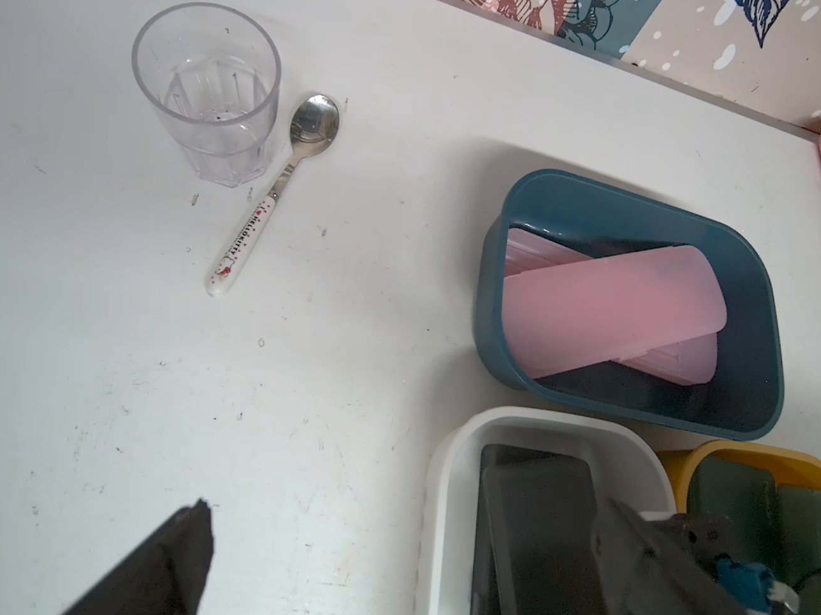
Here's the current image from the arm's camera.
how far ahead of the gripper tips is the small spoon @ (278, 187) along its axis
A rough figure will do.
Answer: 27 cm forward.
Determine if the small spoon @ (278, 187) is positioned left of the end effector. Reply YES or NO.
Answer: YES
